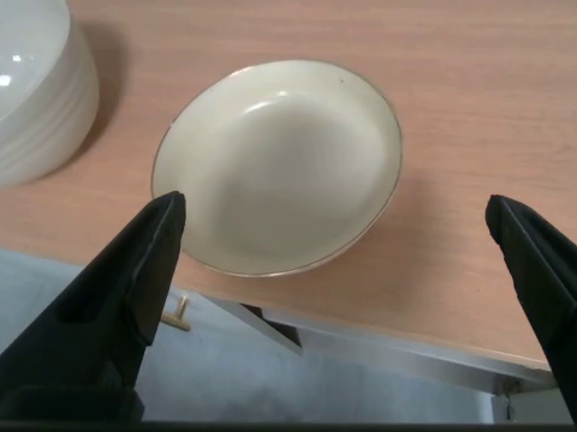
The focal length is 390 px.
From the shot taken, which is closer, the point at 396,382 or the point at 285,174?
the point at 285,174

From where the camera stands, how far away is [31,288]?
719 millimetres

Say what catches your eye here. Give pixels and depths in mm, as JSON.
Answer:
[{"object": "shallow bowl", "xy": [275, 162], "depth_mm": 252}]

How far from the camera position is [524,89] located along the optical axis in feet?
0.752

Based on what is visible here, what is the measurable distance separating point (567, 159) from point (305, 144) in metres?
0.149

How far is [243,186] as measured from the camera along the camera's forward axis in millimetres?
249

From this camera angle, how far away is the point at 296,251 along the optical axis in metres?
0.223

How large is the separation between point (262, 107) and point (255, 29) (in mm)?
85

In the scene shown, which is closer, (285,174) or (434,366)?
(285,174)

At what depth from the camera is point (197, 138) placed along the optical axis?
0.829ft

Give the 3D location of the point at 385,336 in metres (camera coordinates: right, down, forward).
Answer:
(0.049, 0.061, 0.196)

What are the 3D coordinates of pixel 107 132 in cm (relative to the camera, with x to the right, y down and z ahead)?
(-13.3, -6.2, 29.7)

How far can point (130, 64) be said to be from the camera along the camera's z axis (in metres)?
0.322

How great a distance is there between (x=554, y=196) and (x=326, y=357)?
31.02 inches

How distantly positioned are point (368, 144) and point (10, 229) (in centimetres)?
25.1

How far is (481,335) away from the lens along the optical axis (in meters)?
0.183

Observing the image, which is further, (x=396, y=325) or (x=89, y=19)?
(x=89, y=19)

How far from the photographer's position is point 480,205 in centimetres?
20.9
